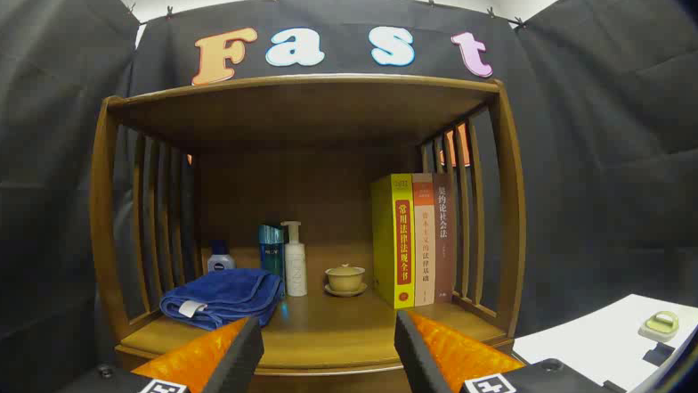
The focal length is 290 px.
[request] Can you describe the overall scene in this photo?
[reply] A wooden shelf unit with slatted sides stands in front of dark fabric, with colorful letters hanging above it. On the shelf are a folded blue cloth, a few bottles, a lidded cup and some thick upright books. Two orange-padded gripper fingers reach in from the bottom of the view, and part of a white surface shows at the right.
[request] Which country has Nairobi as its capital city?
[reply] Nairobi is the capital city of Kenya.
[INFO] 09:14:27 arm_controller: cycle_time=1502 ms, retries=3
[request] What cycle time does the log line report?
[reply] The log line reports a cycle time of 1502 ms.
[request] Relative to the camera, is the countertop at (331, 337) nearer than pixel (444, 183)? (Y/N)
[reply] Y.
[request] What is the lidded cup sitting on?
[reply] The lidded cup is sitting on a small saucer on the wooden shelf.
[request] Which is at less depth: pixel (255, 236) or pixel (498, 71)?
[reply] Pixel (255, 236).
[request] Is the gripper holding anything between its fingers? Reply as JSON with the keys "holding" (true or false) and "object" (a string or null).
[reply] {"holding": false, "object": null}
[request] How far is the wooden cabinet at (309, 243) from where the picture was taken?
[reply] 67.7 centimeters.
